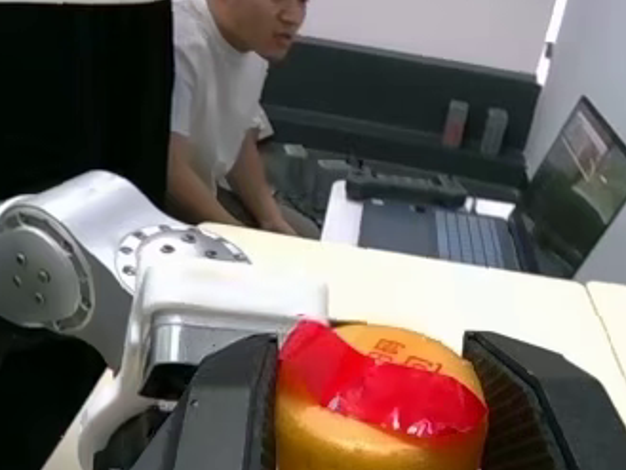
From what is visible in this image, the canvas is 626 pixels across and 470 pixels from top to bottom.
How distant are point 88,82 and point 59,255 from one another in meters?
0.688

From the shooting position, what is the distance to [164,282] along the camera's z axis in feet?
0.570

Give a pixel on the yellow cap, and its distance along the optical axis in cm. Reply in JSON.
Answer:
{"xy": [381, 434], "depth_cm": 8.2}

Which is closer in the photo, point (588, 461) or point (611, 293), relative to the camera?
point (588, 461)

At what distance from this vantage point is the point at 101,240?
0.284 meters

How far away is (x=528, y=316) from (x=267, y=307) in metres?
0.523

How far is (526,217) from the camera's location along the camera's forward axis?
3.398 feet

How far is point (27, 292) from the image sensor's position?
30.0cm

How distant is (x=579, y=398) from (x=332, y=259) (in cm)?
64.4

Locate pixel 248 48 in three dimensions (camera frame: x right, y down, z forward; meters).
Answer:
(-0.109, -0.313, 1.286)

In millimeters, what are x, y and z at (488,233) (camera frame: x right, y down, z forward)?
(246, -2, 1062)

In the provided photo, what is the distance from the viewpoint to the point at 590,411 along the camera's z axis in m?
0.075

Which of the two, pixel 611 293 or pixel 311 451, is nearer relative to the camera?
pixel 311 451

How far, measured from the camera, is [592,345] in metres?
0.621

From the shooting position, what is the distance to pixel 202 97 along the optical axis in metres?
1.298

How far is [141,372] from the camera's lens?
18.6cm
